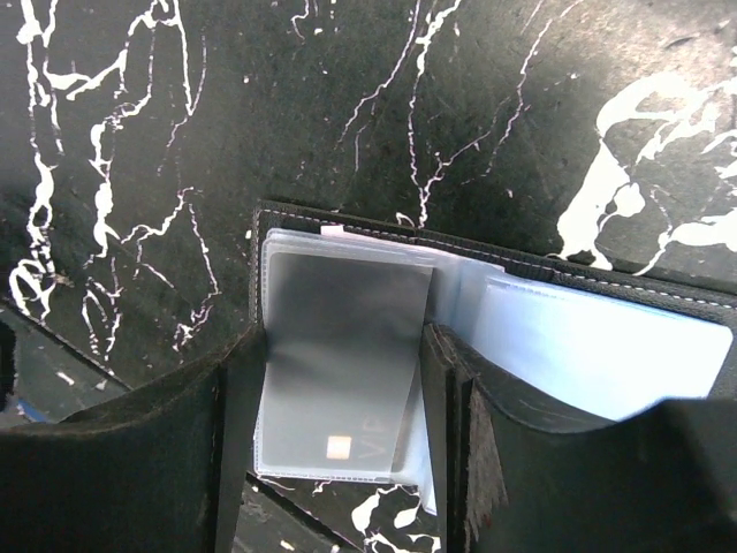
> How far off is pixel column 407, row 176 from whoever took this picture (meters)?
Close to 0.140 meters.
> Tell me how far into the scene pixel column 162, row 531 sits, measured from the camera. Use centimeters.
Its depth is about 7.0 centimeters.
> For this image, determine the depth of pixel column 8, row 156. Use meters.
It's about 0.198 meters away.
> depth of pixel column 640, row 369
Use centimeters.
About 12.9 centimeters from the camera.
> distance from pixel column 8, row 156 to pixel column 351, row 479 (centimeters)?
The distance is about 20.3 centimeters.
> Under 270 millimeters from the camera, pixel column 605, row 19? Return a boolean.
True
